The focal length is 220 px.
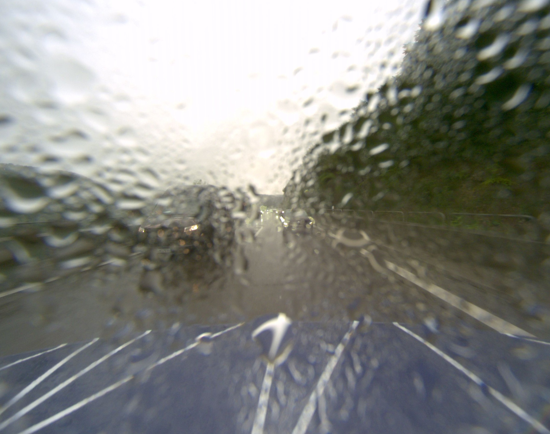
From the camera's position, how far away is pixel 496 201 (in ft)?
57.3

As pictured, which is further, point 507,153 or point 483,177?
point 507,153

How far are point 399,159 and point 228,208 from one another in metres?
32.1

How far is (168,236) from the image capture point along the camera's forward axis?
6.68m

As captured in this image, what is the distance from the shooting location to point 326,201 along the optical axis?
38675 millimetres

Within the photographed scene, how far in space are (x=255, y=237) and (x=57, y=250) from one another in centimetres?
801

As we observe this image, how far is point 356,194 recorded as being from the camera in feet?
109

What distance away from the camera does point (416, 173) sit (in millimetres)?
27093

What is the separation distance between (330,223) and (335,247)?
9416mm

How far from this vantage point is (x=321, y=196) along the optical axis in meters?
43.2

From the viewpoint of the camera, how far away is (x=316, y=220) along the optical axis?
22850 mm

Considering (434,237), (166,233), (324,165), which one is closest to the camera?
(434,237)

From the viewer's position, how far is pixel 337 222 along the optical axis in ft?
50.4

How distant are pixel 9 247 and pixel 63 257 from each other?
1.45m

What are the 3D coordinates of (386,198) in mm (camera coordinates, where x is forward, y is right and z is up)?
(27900, 14417, 2376)

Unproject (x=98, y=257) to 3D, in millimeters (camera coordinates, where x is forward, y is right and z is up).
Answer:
(7664, -5877, -1334)

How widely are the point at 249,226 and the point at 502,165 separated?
23.2 metres

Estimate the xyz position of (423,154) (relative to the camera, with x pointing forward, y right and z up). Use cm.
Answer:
(2534, 1756, 741)

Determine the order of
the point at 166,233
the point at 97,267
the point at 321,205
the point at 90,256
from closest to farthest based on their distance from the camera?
1. the point at 166,233
2. the point at 97,267
3. the point at 90,256
4. the point at 321,205

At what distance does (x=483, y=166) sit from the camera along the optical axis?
20302mm

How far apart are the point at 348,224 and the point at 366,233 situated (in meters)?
2.84

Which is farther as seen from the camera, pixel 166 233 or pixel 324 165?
pixel 324 165

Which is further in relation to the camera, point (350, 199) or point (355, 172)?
point (355, 172)
